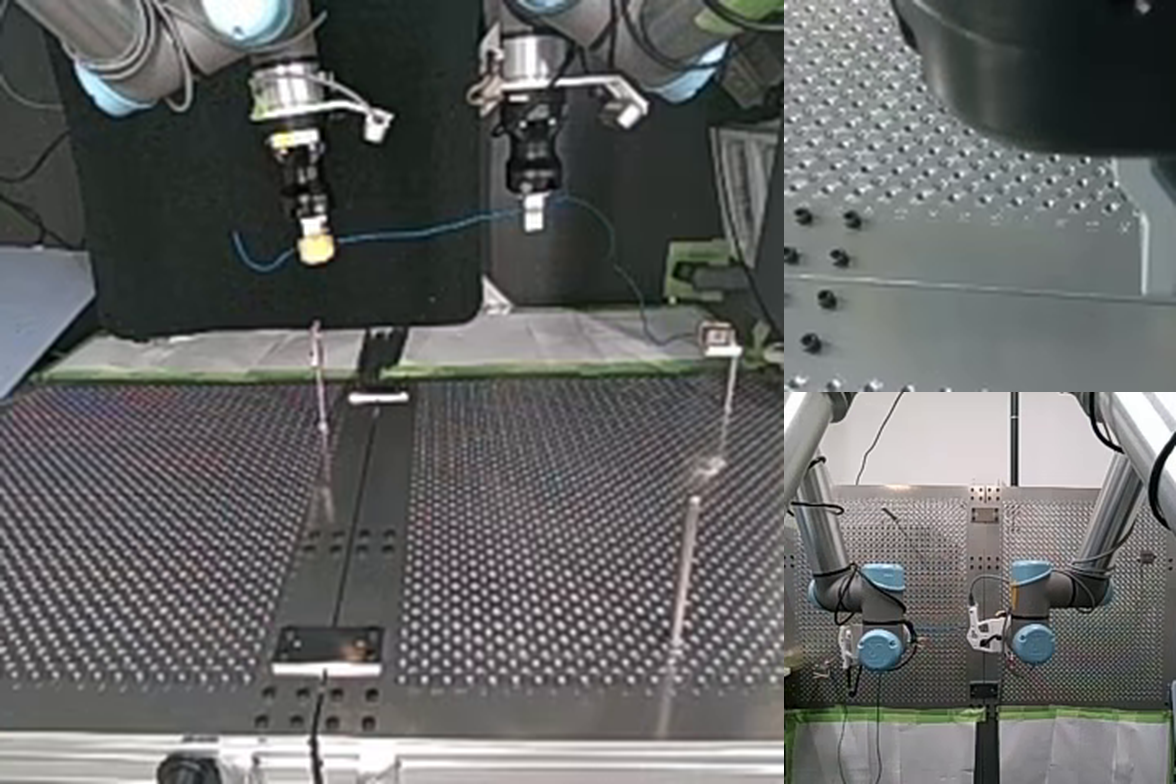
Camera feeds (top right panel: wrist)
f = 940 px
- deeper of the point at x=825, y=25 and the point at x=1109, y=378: point at x=825, y=25
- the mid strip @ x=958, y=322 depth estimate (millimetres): 534
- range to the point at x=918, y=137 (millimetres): 639
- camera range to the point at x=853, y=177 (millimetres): 618
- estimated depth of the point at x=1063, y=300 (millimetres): 538
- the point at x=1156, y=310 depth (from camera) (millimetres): 527
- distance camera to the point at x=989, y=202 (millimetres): 594
